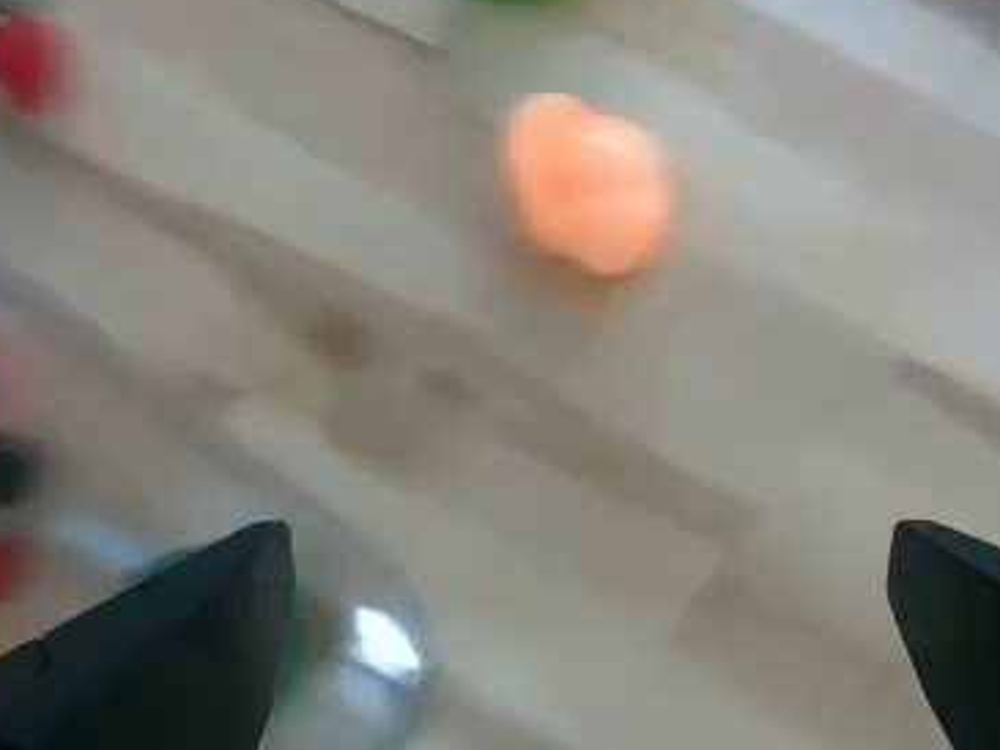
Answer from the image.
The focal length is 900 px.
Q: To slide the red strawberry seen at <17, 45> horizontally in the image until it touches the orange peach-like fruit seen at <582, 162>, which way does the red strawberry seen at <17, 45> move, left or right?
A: right
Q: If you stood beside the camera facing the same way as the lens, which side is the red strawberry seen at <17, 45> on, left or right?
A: left
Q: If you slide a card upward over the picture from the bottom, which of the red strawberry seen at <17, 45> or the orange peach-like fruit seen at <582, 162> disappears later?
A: the red strawberry
